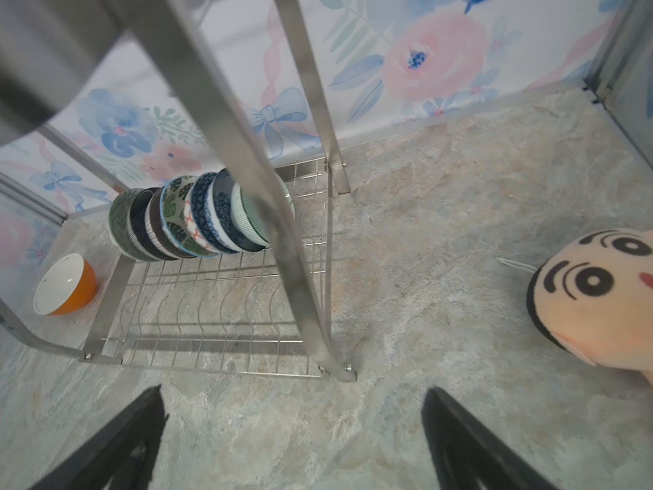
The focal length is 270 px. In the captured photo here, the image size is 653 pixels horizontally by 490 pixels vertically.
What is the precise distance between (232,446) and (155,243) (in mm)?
278

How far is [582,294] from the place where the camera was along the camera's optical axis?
0.791ft

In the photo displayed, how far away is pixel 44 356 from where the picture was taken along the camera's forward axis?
460 mm

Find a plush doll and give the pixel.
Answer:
[622, 305]

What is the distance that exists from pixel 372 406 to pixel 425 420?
237 mm

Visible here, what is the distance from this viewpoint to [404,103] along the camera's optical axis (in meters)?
0.50

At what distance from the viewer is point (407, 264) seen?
14.84 inches

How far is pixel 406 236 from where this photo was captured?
15.61 inches

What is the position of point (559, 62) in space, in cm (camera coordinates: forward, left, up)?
(45.5, -34.2, 25.4)

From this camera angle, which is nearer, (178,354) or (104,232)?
(178,354)

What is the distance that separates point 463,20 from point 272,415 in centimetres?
55.0

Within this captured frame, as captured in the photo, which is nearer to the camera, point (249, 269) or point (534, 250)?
point (534, 250)

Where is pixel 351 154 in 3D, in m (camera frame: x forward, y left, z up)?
(0.500, -0.040, 0.152)

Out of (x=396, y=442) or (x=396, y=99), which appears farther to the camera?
(x=396, y=99)

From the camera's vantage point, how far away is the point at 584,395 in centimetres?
28.0

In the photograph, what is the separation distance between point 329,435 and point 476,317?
205 mm

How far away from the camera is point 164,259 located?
0.40 metres

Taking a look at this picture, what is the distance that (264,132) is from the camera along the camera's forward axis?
527 millimetres
